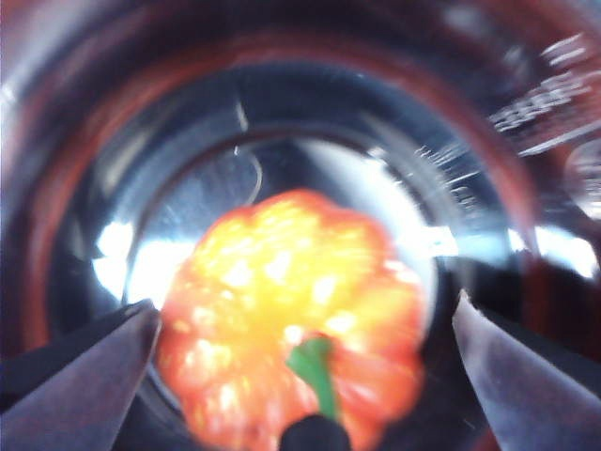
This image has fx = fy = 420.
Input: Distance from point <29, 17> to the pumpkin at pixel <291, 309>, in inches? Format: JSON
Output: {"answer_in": 4}
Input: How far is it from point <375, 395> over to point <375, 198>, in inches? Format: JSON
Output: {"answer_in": 3}
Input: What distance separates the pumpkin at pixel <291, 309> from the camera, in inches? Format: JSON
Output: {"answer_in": 4}
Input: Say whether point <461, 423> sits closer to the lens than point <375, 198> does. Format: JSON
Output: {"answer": true}
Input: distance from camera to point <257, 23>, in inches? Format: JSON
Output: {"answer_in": 6}
